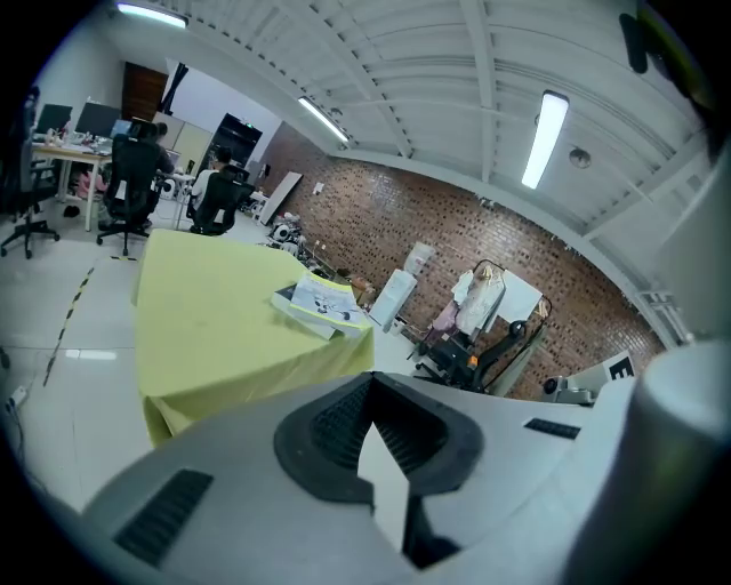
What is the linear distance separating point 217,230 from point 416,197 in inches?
115.73

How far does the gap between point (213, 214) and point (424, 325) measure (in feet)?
10.106

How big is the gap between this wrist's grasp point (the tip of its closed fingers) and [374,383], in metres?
0.012

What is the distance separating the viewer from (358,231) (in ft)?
10.538

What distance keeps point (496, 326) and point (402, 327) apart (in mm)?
1320

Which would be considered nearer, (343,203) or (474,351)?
(474,351)

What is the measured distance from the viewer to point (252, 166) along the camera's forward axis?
14.897ft

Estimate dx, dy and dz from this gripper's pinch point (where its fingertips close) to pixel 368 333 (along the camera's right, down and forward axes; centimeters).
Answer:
(-0.6, 10.8, 53.0)

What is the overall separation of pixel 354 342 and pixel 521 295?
2086 mm

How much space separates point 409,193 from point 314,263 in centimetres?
216.3

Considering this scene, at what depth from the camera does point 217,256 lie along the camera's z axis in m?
0.440

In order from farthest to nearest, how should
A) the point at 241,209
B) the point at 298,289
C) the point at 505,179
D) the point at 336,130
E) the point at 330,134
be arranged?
1. the point at 241,209
2. the point at 330,134
3. the point at 336,130
4. the point at 505,179
5. the point at 298,289

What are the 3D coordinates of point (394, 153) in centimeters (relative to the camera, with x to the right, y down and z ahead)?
(54.1, -276.6, 293.3)

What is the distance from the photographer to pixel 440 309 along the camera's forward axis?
246.4 cm

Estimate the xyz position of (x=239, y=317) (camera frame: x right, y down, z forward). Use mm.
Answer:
(-271, 56, 313)

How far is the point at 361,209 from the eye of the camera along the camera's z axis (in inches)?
126.75

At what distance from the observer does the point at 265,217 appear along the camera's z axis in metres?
4.129

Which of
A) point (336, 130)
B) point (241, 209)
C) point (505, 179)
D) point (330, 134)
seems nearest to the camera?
point (505, 179)

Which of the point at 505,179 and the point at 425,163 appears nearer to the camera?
the point at 505,179

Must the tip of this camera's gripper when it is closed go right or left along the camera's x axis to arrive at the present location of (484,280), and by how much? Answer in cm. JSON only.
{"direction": "right", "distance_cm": 136.4}

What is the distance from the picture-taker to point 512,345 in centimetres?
121.4

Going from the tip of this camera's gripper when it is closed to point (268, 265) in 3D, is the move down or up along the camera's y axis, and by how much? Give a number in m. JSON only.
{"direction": "up", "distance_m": 0.145}

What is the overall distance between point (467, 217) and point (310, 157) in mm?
4530

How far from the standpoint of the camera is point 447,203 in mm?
2465

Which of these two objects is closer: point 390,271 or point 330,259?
point 390,271

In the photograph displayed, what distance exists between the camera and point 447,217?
246.0cm

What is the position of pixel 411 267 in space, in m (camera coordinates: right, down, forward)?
(0.643, -0.330, 2.472)
